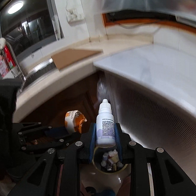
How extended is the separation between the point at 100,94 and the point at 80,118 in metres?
0.18

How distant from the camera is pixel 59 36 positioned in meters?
0.60

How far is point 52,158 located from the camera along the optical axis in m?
0.06

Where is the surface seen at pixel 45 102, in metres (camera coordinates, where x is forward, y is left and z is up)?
(0.255, 0.162, -0.011)

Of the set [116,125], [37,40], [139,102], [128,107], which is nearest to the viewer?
[116,125]

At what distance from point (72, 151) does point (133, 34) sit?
65.3 centimetres

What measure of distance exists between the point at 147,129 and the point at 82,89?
0.26 m

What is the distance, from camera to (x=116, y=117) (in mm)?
406

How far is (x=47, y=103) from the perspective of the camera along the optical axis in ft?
0.86

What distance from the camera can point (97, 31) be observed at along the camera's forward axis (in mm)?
607

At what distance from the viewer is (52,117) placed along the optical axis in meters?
0.30

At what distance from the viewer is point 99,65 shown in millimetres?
260

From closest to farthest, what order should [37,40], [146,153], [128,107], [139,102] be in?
[146,153] → [139,102] → [128,107] → [37,40]

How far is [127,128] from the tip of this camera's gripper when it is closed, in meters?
0.29

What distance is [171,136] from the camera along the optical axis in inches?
7.14

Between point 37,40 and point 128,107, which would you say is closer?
point 128,107

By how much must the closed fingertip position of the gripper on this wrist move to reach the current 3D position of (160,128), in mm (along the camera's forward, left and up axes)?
(85, -168, -42)

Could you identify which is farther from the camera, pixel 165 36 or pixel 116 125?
pixel 165 36

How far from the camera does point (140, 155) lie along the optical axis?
0.181 ft

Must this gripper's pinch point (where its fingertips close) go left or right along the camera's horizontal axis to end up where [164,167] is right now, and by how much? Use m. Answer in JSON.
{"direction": "right", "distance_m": 0.036}

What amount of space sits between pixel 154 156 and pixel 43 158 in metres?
0.09

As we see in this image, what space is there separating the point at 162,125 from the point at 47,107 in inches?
13.74

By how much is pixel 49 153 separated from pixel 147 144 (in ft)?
1.20

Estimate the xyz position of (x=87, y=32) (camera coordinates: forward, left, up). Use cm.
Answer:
(68.7, 10.2, 59.6)

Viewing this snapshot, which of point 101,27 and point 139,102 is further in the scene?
point 101,27

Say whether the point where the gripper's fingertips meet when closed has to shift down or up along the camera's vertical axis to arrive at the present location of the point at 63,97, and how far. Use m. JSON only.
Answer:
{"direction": "up", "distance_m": 0.046}

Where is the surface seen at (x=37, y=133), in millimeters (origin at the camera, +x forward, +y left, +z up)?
(120, 101, -56)
